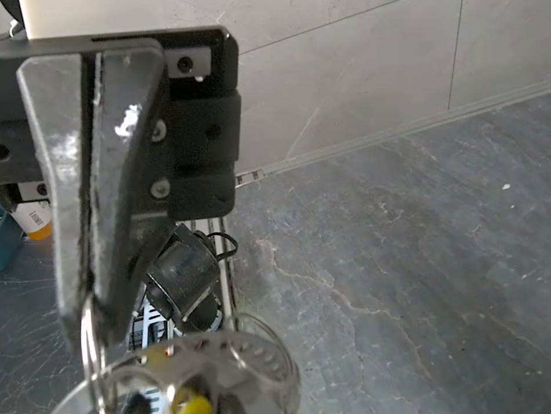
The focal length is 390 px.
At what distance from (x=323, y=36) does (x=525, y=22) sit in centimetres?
32.3

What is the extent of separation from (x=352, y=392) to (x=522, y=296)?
208mm

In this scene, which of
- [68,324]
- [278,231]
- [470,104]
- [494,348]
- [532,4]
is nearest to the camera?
[68,324]

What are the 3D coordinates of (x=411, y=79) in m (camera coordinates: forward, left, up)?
(0.742, -0.224, 0.209)

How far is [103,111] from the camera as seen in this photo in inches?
4.13

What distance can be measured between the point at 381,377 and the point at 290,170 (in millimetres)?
343

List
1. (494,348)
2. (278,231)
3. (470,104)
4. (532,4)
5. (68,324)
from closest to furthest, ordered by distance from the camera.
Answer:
(68,324)
(494,348)
(278,231)
(532,4)
(470,104)

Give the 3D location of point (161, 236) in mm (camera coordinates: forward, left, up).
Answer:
(152, 47, -11)

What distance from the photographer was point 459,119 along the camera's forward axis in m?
0.707

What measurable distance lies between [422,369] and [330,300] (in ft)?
0.376

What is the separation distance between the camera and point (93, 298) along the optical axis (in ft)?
0.273

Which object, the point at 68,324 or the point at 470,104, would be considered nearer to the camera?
the point at 68,324

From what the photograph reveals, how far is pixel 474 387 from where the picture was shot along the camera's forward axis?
1.442 feet

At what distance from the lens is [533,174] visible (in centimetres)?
60.7

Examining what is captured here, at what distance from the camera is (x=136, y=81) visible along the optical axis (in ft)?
0.367

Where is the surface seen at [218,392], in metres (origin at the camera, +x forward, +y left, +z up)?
(0.092, 0.014, -0.041)

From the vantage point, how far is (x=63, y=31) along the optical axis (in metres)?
0.121

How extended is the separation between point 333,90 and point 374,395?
0.462m

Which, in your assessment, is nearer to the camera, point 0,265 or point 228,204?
point 228,204

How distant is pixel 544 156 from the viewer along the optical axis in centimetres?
62.5

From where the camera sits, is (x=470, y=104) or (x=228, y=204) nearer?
(x=228, y=204)

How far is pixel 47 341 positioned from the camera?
20.60 inches
